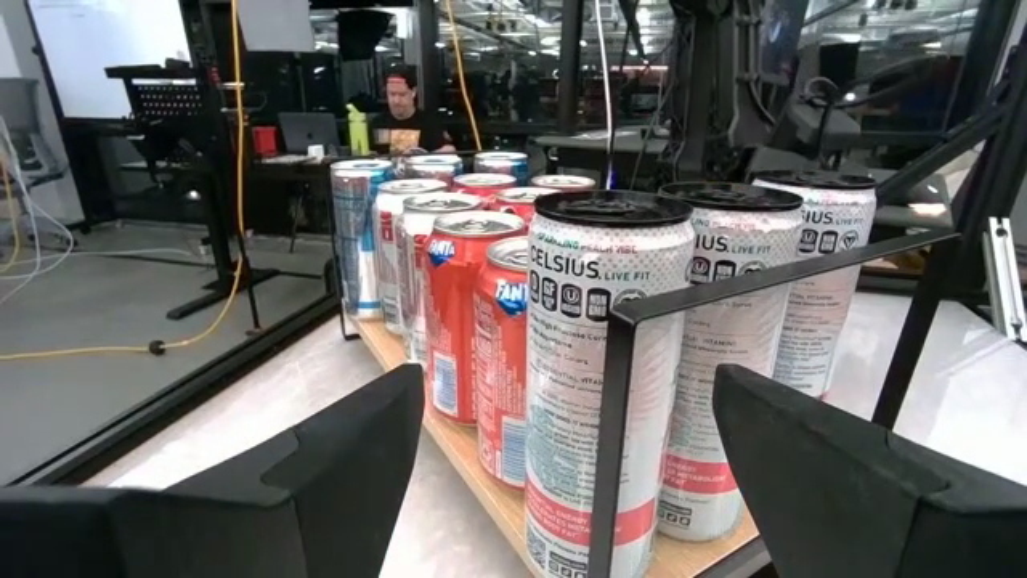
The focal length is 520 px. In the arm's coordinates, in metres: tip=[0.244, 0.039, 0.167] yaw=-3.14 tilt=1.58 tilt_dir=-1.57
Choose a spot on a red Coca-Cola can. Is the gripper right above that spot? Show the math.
Red Coca-Cola can: at (466, 232)
Spot straight below the gripper: below the picture
Error right in the picture: about -0.039 m
Error up in the picture: about 0.180 m
Picture right, in the arm's axes = (cos(yaw), sin(yaw)) = (cos(-3.14), sin(-3.14)) = (-1.000, -0.002)
Picture up, in the arm's axes = (-sin(yaw), cos(yaw)) = (0.002, -1.000)
Move = error right * picture right + error up * picture up = -0.039 * (-1.000, -0.002) + 0.180 * (0.002, -1.000) = (0.039, -0.180) m
Goal = tip + move = (0.244, 0.039) + (0.039, -0.180) = (0.283, -0.141) m
Length of the move = sqrt(0.039^2 + (-0.180)^2) = 0.184 m
Lined up (within 0.02 m)? 0.184 >= 0.02, so no
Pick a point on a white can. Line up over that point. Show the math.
White can: at (840, 199)
Spot straight below the gripper: below the picture
Error right in the picture: about 0.133 m
Error up in the picture: about 0.136 m
Picture right, in the arm's axes = (cos(yaw), sin(yaw)) = (cos(-3.14), sin(-3.14)) = (-1.000, -0.002)
Picture up, in the arm's axes = (-sin(yaw), cos(yaw)) = (0.002, -1.000)
Move = error right * picture right + error up * picture up = 0.133 * (-1.000, -0.002) + 0.136 * (0.002, -1.000) = (-0.133, -0.136) m
Goal = tip + move = (0.244, 0.039) + (-0.133, -0.136) = (0.111, -0.097) m
Length of the move = sqrt((-0.133)^2 + (-0.136)^2) = 0.190 m
Lined up to begin with (within 0.02 m)? 0.190 >= 0.02, so no
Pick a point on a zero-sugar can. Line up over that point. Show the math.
Zero-sugar can: at (501, 289)
Spot straight below the gripper: below the picture
Error right in the picture: about -0.017 m
Error up in the picture: about 0.120 m
Picture right, in the arm's axes = (cos(yaw), sin(yaw)) = (cos(-3.14), sin(-3.14)) = (-1.000, -0.002)
Picture up, in the arm's axes = (-sin(yaw), cos(yaw)) = (0.002, -1.000)
Move = error right * picture right + error up * picture up = -0.017 * (-1.000, -0.002) + 0.120 * (0.002, -1.000) = (0.017, -0.120) m
Goal = tip + move = (0.244, 0.039) + (0.017, -0.120) = (0.261, -0.081) m
Length of the move = sqrt(0.017^2 + (-0.120)^2) = 0.121 m
Lined up to begin with (within 0.02 m)? 0.121 >= 0.02, so no
